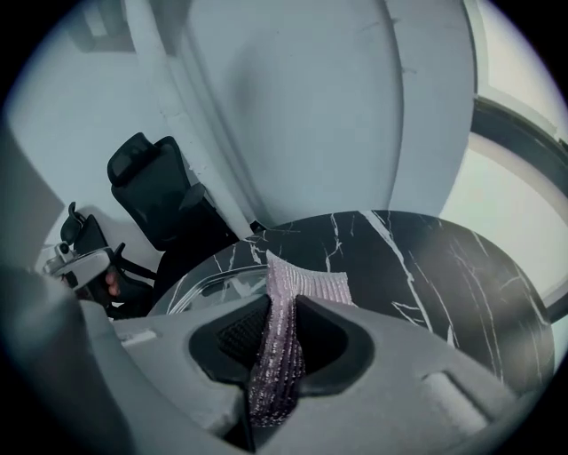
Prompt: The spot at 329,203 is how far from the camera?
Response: roughly 38.1 centimeters

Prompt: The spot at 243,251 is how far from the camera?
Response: roughly 21.6 centimeters

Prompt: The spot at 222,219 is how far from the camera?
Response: roughly 60.6 centimeters

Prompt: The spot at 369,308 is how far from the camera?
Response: roughly 11.3 centimeters

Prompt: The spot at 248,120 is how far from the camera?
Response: roughly 38.1 centimeters

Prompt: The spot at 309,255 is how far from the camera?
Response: roughly 17.8 centimeters

